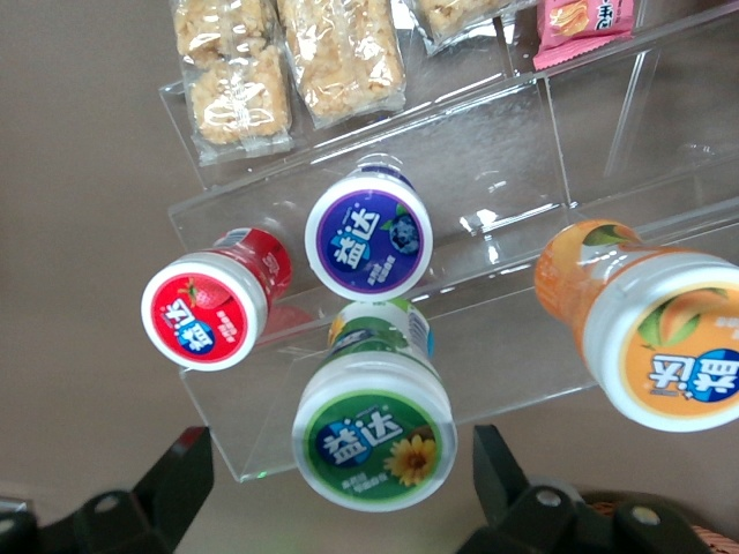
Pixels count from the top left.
From the wrist camera view, is the orange-lidded bottle at 670,346 on the gripper's left side? Answer yes or no.
=> No
Want to know: the red-lidded bottle at 200,314 or the green gum, nearer the gripper tips?
=> The green gum
Shift needed to aim at the blue-lidded bottle at 370,245, excluding any forward motion? Measure in meters.
=> 0.008 m to the right / 0.062 m up
